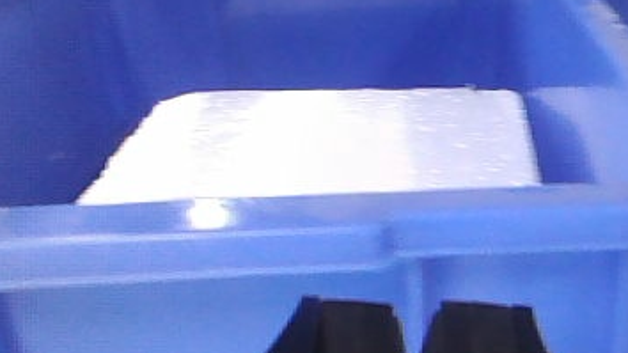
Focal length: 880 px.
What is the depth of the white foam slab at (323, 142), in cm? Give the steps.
Real size ≈ 24.7 cm
Endpoints: (111, 157), (529, 128)
Size in pixels = √((529 − 111)² + (157 − 128)²) = 419 px
Depth = focal length × real size / size in pixels = 880 × 24.7 / 419 = 51.9 cm
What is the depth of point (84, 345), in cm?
27.9
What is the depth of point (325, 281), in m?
0.262
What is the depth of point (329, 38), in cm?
70.8
